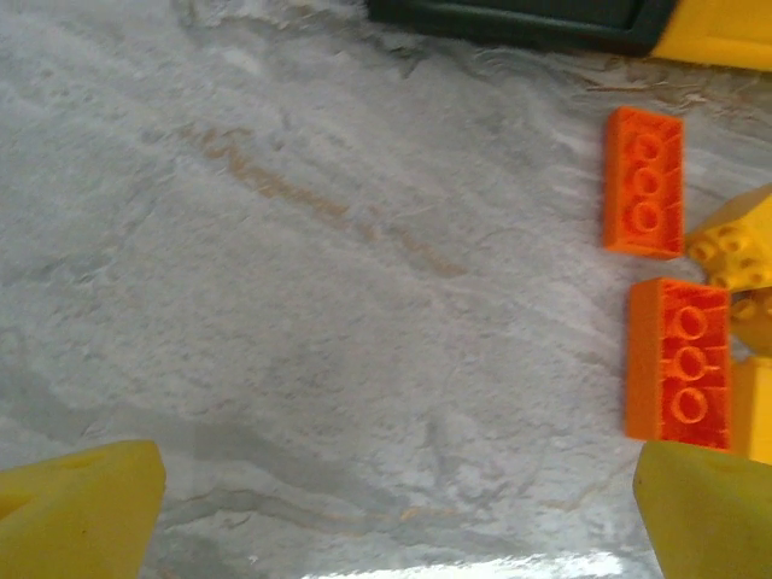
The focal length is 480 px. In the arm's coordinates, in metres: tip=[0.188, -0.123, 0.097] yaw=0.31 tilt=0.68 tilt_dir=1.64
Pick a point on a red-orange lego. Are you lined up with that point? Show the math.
Red-orange lego: at (644, 141)
Going straight down, the gripper lands at: (353, 431)
Offset right in the image ≈ 0.125 m
Offset up in the image ≈ 0.123 m
Image right, in the arm's axes = (cos(yaw), sin(yaw)) = (cos(0.31), sin(0.31)) = (0.952, 0.305)
Image up, in the arm's axes = (-sin(yaw), cos(yaw)) = (-0.305, 0.952)
Move = offset right × image right + offset up × image up = 0.125 × (0.952, 0.305) + 0.123 × (-0.305, 0.952) = (0.081, 0.155) m
Goal = tip + move = (0.188, -0.123) + (0.081, 0.155) = (0.269, 0.032) m
Length of the move = √(0.081² + 0.155²) = 0.175 m
Lined up (within 0.02 m)? 0.175 ≥ 0.02, so no
